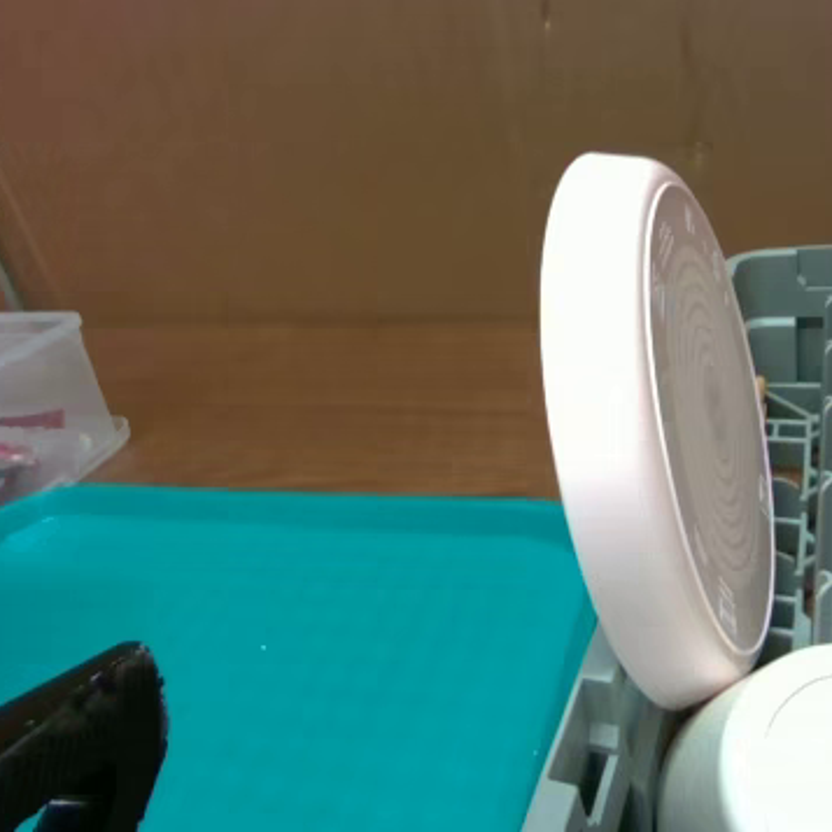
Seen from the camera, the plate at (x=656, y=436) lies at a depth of 184 mm.
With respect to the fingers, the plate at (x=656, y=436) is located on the right.
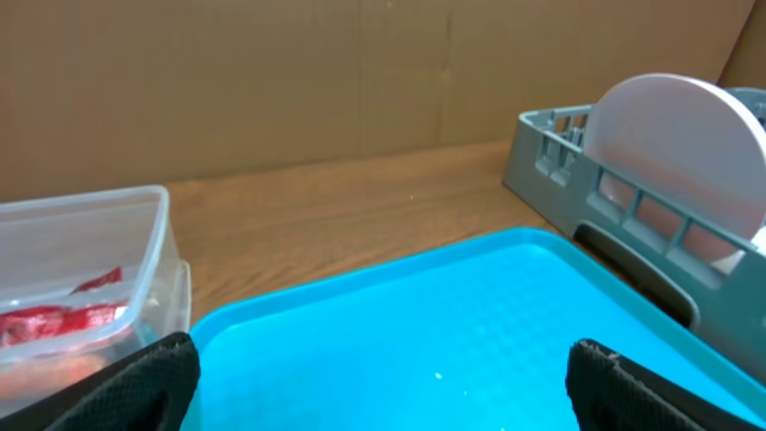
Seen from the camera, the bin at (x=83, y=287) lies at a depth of 384 mm.
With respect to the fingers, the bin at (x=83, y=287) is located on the left.
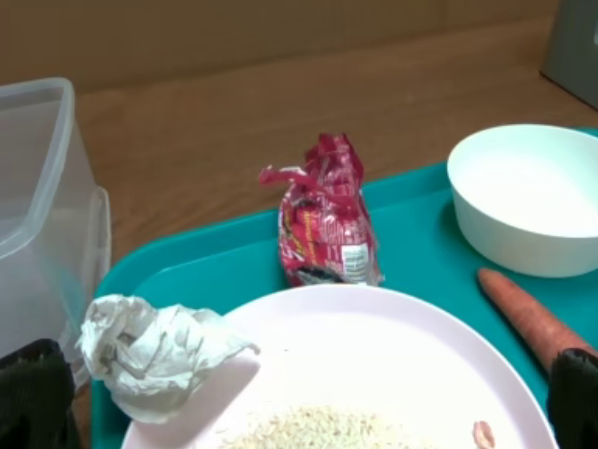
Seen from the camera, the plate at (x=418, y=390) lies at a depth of 245 mm.
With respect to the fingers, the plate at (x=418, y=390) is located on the right.
